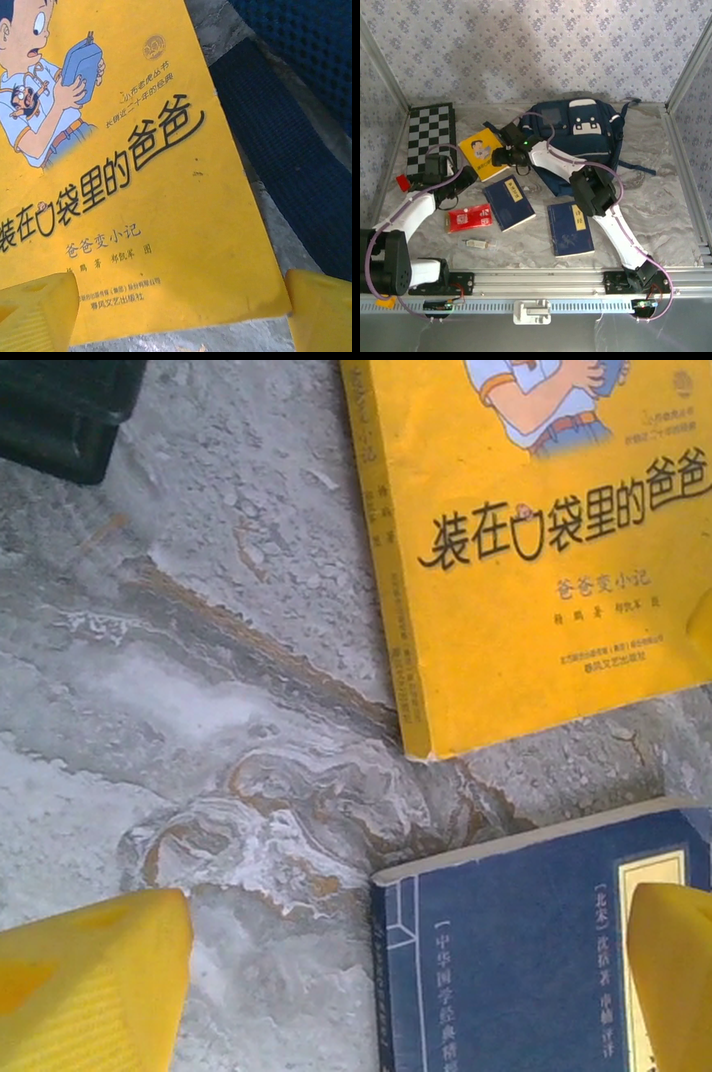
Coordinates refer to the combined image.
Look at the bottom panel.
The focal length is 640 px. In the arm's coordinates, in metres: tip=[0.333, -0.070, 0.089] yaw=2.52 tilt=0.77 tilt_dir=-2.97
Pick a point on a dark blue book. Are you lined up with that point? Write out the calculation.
Dark blue book: pixel (537, 960)
Going straight down, the gripper lands at: (228, 840)
Offset right in the picture ≈ 0.090 m
Offset up in the picture ≈ -0.041 m
Picture right, in the arm's axes = (cos(yaw), sin(yaw)) = (cos(2.52), sin(2.52)) = (-0.813, 0.582)
Picture up, in the arm's axes = (-sin(yaw), cos(yaw)) = (-0.582, -0.813)
Move = offset right × picture right + offset up × picture up = 0.090 × (-0.813, 0.582) + (-0.041) × (-0.582, -0.813) = (-0.049, 0.086) m
Target = tip + move = (0.333, -0.070) + (-0.049, 0.086) = (0.284, 0.016) m
Distance to move = √((-0.049)² + 0.086²) = 0.099 m
Lined up (within 0.02 m)? 0.099 ≥ 0.02, so no
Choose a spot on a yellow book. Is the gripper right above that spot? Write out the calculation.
Yellow book: pixel (553, 535)
Going straight down, the gripper lands at: (228, 840)
Offset right in the picture ≈ 0.088 m
Offset up in the picture ≈ 0.083 m
Picture right, in the arm's axes = (cos(yaw), sin(yaw)) = (cos(2.52), sin(2.52)) = (-0.813, 0.582)
Picture up, in the arm's axes = (-sin(yaw), cos(yaw)) = (-0.582, -0.813)
Move = offset right × picture right + offset up × picture up = 0.088 × (-0.813, 0.582) + 0.083 × (-0.582, -0.813) = (-0.120, -0.016) m
Target = tip + move = (0.333, -0.070) + (-0.120, -0.016) = (0.213, -0.086) m
Distance to move = √((-0.120)² + (-0.016)²) = 0.121 m
Lined up (within 0.02 m)? 0.121 ≥ 0.02, so no
